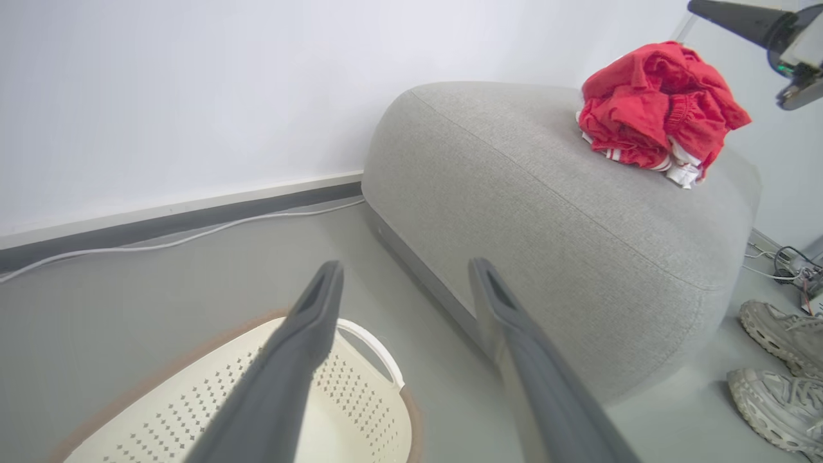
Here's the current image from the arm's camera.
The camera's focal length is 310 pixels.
the clothing width	18.8 cm
the seat depth estimate	40.5 cm
